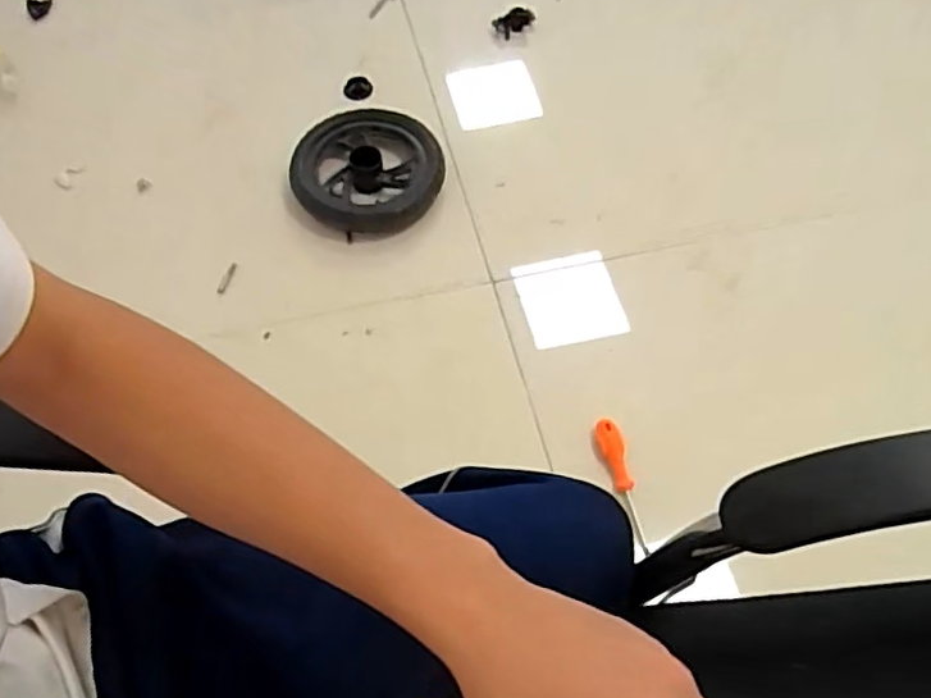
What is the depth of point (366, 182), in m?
1.307
